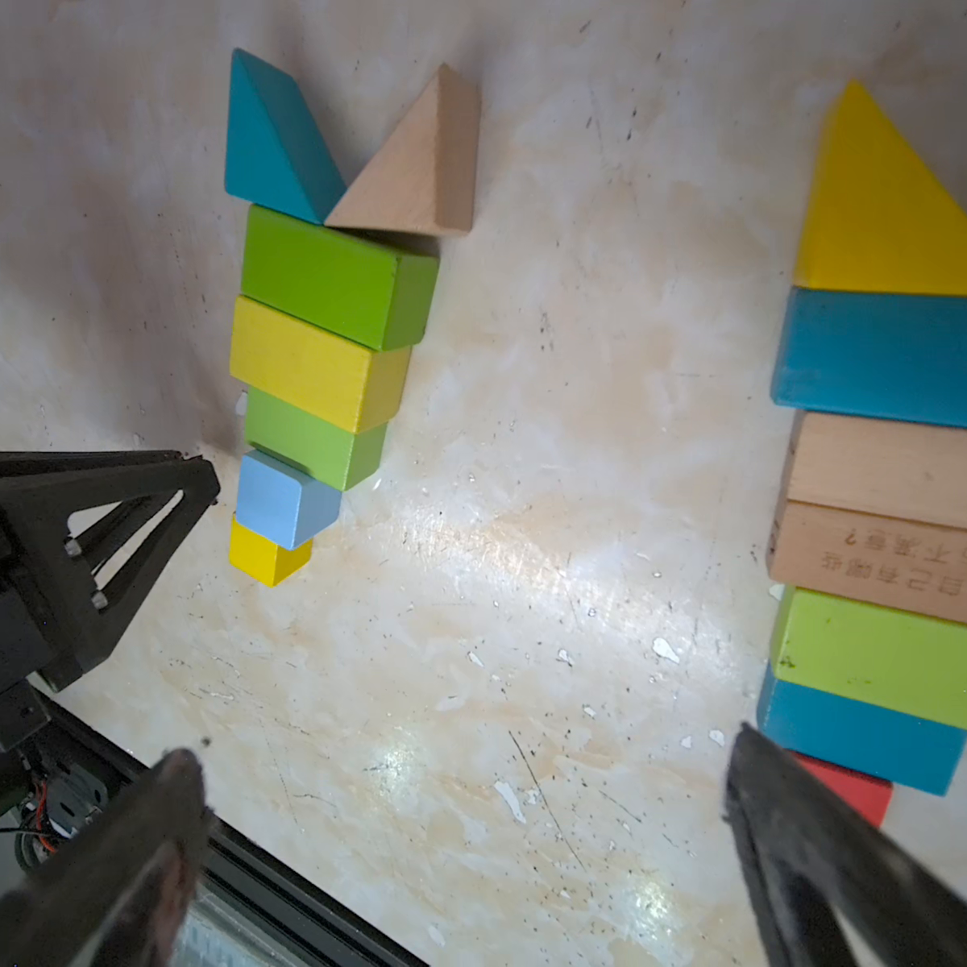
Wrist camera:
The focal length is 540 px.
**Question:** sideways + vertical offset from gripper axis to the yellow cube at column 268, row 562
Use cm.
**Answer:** Left by 8.6 cm, down by 4.7 cm.

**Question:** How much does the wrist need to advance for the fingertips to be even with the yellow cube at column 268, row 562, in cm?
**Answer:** About 12.4 cm.

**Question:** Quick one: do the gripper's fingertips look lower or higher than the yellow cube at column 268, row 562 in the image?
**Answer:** Lower.

